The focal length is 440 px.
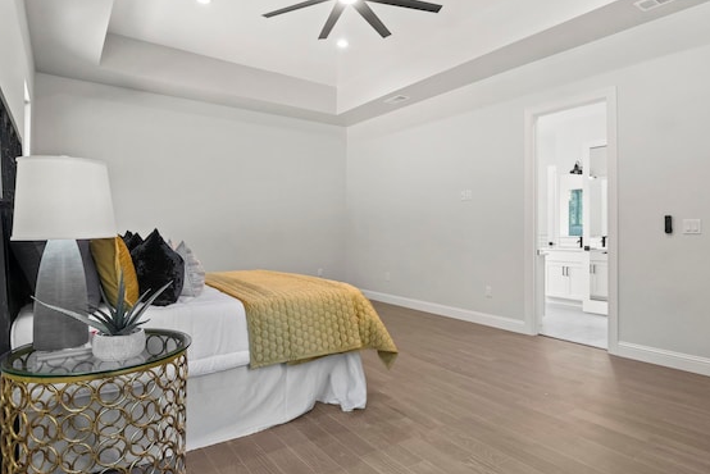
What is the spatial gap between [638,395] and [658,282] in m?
1.10

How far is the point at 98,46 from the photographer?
3.93 m

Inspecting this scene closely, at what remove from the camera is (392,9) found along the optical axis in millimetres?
4051

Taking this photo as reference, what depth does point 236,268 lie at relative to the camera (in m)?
5.83

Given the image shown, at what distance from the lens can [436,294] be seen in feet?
17.9

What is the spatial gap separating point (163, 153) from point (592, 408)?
500 cm

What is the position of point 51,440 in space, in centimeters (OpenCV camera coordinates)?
(-93, 62, 134)

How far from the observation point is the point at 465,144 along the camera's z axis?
201 inches

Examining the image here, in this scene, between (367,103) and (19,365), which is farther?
(367,103)

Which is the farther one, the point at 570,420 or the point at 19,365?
the point at 570,420

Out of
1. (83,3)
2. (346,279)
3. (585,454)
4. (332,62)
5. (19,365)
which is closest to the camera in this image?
(19,365)

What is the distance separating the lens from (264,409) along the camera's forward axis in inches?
95.0

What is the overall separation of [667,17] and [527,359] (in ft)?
9.59

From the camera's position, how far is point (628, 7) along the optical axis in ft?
10.7

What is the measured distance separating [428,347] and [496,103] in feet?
8.96

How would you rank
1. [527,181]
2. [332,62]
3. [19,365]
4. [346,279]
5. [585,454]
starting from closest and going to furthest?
[19,365], [585,454], [527,181], [332,62], [346,279]

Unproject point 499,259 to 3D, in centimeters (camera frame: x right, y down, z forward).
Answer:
(155, 24, 474)

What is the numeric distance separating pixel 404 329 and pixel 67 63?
14.3 ft

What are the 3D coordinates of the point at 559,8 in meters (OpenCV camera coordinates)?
(1.65, -1.84, 3.50)

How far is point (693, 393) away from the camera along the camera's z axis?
2.91 m

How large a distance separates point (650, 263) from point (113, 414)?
152 inches

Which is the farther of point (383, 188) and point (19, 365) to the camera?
point (383, 188)

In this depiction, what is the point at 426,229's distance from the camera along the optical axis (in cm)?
561
